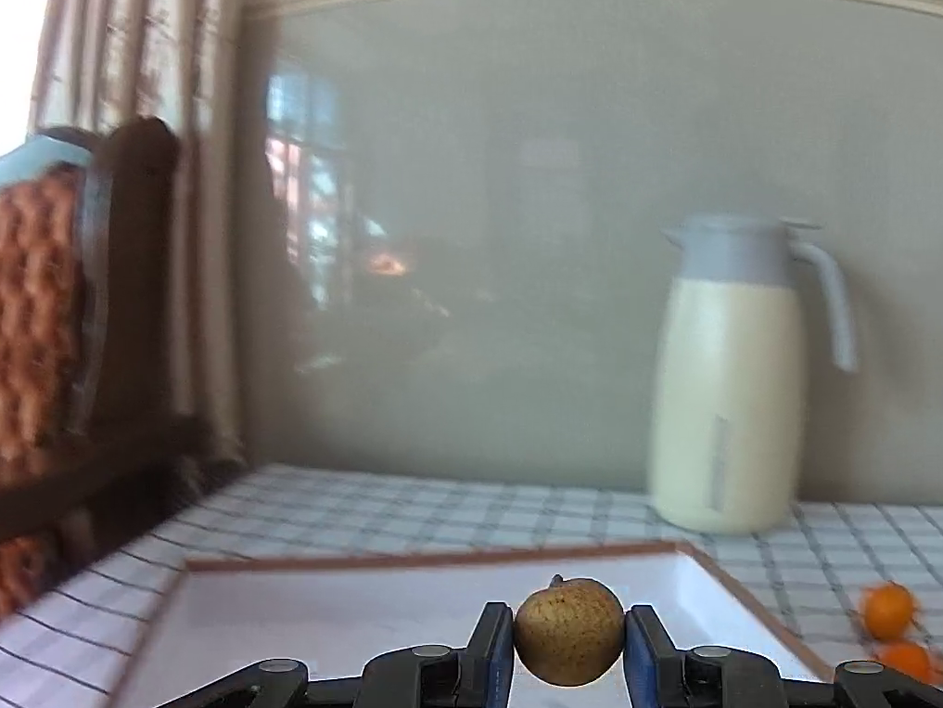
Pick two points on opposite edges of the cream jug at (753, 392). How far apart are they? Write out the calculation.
True span ≈ 26.7 cm
Opposite edges: (741, 533), (769, 219)
Apparent span = √((769 − 741)² + (533 − 219)²) = 315 px
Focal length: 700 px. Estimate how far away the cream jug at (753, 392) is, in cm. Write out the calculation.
Distance from the camera = focal length × true span ÷ apparent span = 700 × 26.7 ÷ 315 = 59.3 cm
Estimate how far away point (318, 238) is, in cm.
71.7
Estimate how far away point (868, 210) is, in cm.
64.1
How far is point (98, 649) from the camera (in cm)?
34.9
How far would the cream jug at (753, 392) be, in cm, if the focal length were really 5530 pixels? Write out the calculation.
Distance from the camera = focal length × true span ÷ apparent span = 5530 × 26.7 ÷ 315 = 468.7 cm
